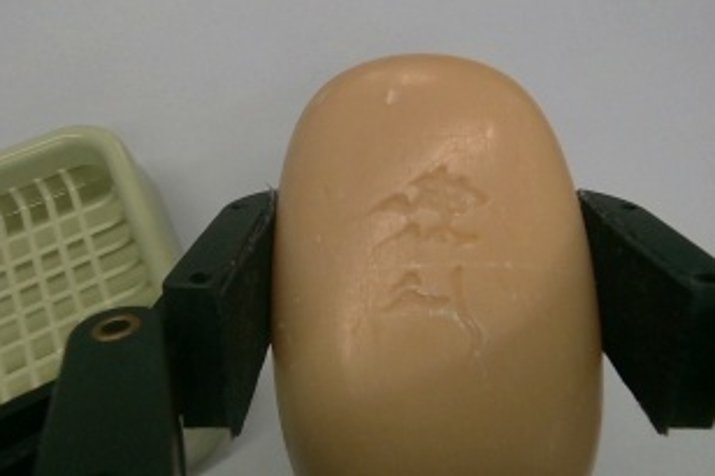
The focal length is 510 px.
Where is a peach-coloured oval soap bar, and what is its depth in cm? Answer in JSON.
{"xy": [437, 319], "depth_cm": 7.4}
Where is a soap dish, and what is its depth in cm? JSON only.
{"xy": [31, 240], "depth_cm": 18.1}
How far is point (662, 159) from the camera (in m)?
0.227
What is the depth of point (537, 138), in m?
0.089
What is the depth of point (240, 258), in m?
0.075
